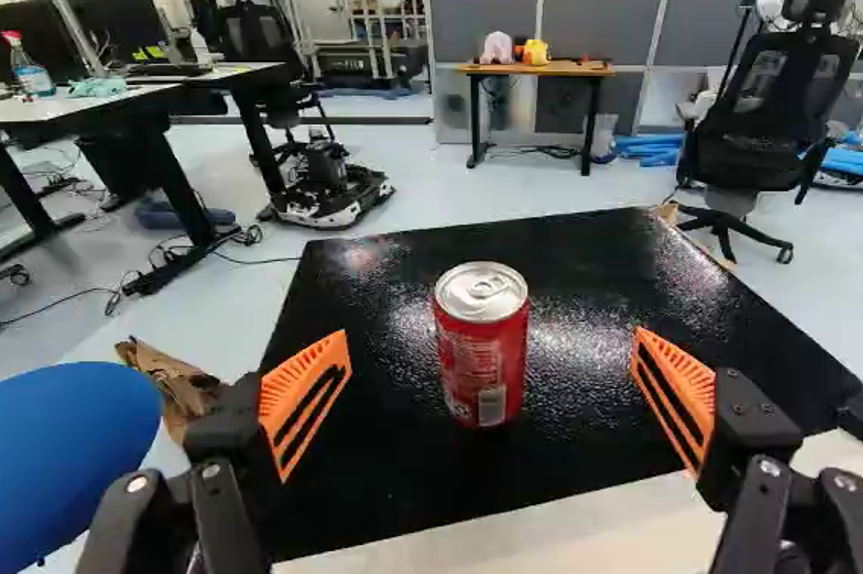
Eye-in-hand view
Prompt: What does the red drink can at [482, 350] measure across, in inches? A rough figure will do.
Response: About 2 inches

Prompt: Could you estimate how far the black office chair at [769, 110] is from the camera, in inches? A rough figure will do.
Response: About 56 inches

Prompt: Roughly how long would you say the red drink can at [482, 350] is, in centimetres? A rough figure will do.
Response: About 11 centimetres

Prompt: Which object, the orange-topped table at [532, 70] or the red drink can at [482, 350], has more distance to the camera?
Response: The orange-topped table

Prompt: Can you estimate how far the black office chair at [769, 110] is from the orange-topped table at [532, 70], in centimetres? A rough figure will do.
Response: About 136 centimetres

